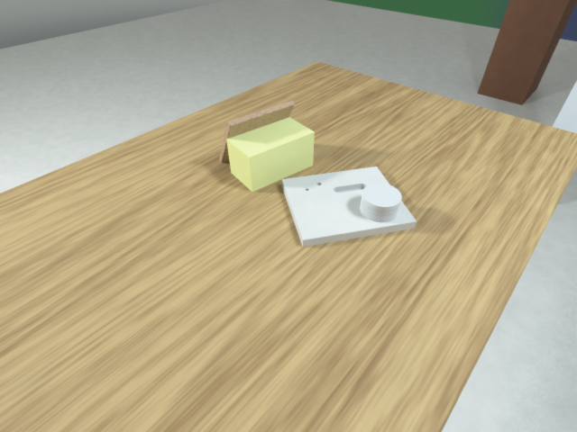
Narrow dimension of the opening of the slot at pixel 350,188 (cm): 1.3
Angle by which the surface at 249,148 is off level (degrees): 0
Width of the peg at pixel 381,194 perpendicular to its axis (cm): 4.5
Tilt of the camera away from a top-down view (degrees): 48
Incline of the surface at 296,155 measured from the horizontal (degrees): 90
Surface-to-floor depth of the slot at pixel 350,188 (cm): 0.8
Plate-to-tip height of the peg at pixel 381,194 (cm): 2.4
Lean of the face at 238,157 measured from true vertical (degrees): 0
